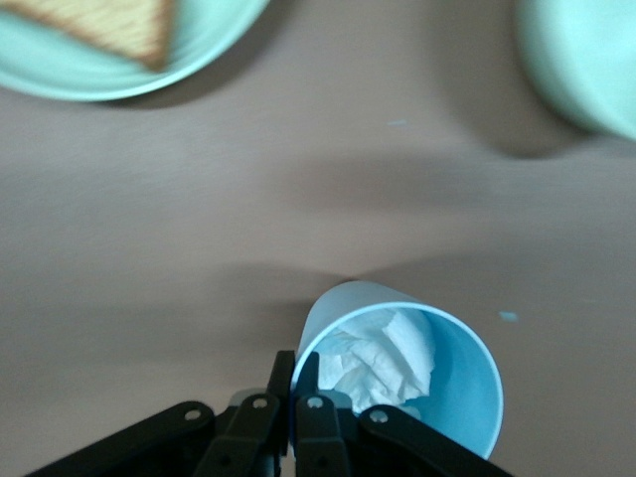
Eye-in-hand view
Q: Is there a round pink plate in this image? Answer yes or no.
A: no
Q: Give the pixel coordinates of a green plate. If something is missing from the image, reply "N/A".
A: <100, 75>
